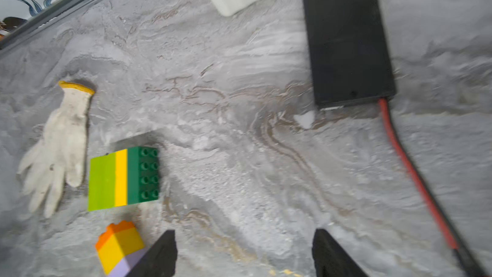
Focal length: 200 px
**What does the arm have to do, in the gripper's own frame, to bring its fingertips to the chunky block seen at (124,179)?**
The hand-frame displacement from the fingertips to the chunky block seen at (124,179) is 151 millimetres to the left, 79 millimetres down and 133 millimetres forward.

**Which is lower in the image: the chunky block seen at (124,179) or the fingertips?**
In the image, the fingertips appear lower than the chunky block seen at (124,179).

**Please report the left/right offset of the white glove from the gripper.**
Measured sideways from the fingers, the position of the white glove is 317 millimetres to the left.

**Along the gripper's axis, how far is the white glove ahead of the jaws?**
Ignoring sideways offset, the white glove is ahead of the fingertips along the approach axis by 212 millimetres.

